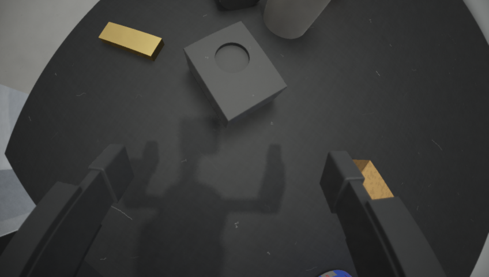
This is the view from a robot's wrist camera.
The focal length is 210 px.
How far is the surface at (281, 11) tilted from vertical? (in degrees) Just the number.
1

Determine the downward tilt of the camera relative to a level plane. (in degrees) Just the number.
82

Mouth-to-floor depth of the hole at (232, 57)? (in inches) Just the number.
0.2

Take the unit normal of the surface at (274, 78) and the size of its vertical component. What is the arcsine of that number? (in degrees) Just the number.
90

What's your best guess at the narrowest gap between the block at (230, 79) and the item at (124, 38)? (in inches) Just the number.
1.6

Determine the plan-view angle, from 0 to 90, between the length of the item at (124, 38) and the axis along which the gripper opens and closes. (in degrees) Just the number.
22

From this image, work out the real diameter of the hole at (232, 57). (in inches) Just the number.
1.1

